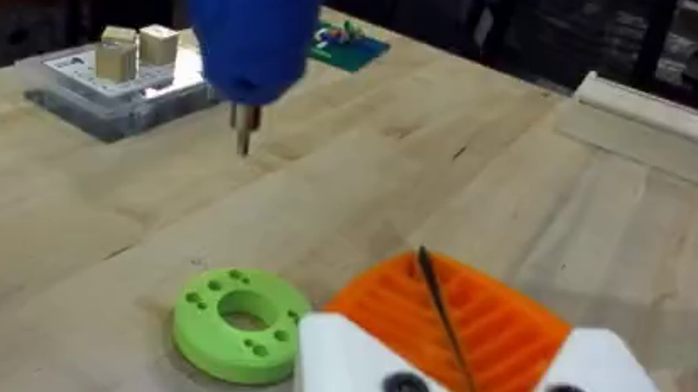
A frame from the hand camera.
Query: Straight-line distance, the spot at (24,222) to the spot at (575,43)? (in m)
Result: 1.770
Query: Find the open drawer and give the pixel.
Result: not in view
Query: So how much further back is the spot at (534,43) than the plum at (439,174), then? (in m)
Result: not in view
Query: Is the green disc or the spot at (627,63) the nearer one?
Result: green disc
